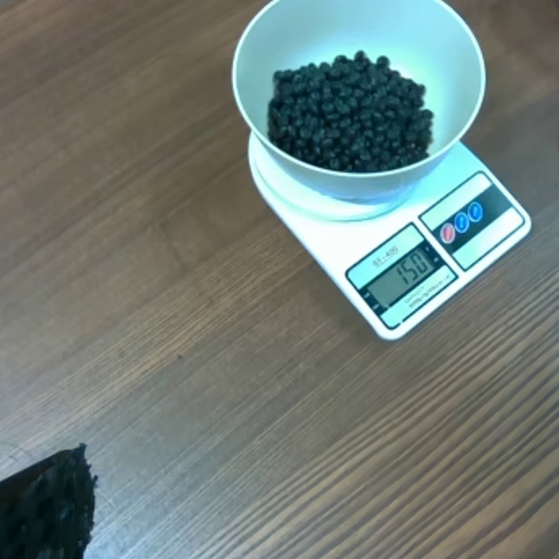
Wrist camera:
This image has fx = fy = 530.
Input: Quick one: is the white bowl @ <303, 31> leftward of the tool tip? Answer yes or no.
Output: yes
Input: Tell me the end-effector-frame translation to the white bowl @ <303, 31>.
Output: left 1.4 inches, up 3.0 inches, forward 14.4 inches
